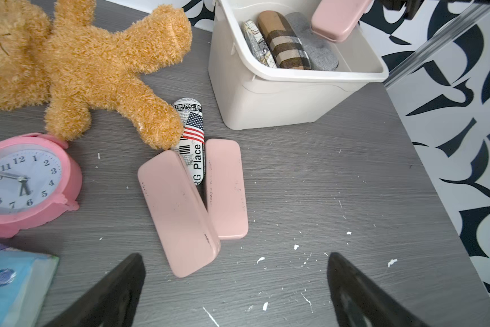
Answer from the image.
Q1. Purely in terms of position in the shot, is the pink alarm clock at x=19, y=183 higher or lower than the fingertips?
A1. higher

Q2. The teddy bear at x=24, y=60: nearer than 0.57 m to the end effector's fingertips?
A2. yes

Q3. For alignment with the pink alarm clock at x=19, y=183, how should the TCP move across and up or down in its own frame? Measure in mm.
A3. 254 to the left / 40 down

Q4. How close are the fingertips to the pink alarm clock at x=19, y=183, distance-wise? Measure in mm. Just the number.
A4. 287

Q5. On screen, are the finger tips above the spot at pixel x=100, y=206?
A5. no

